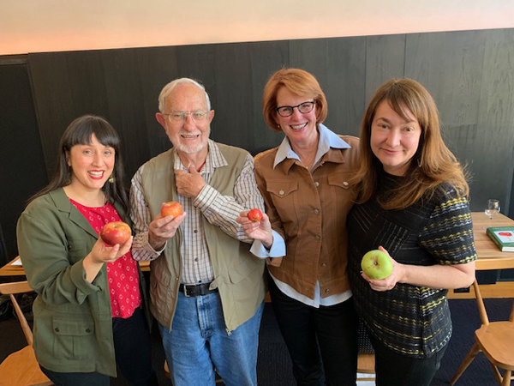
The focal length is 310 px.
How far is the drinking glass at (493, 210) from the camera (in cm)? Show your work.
Edges: (491, 199), (491, 220)
Physical span ≈ 18.9 cm
Apparent span = 220 - 199 = 21 px
Distance = focal length × physical span / apparent span = 310 × 18.9 / 21 = 279.0 cm
